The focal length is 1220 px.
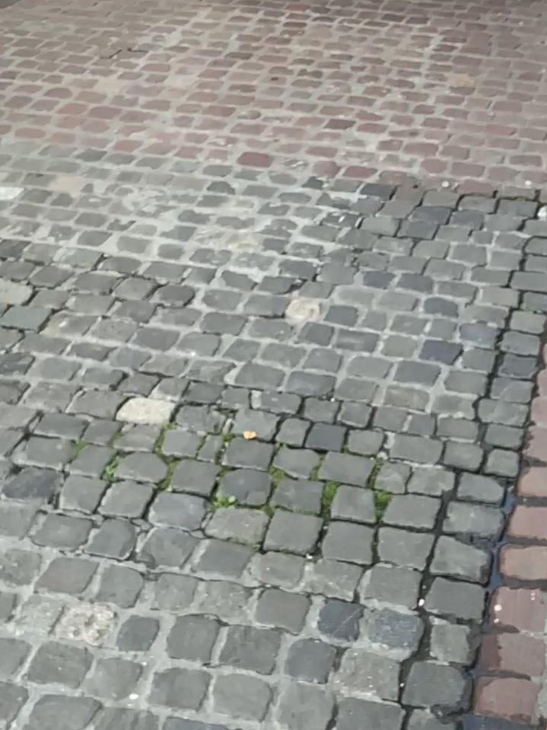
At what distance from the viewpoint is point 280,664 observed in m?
1.98

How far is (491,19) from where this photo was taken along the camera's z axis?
498 centimetres

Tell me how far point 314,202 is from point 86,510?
4.93 feet

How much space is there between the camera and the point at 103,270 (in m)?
3.15

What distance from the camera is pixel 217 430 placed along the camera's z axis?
2.54 m

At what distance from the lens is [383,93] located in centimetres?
425

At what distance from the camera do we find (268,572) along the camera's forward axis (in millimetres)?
2171

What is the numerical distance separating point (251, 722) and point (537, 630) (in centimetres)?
52

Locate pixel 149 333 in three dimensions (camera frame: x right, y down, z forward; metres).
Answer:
(-0.29, -0.07, 2.88)

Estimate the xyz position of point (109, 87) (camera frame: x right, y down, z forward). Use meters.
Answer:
(-0.58, -0.97, 4.32)

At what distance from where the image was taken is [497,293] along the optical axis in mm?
3067

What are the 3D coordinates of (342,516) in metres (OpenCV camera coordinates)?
(0.13, 0.29, 2.31)

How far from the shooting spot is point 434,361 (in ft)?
9.14

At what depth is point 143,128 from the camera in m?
3.99
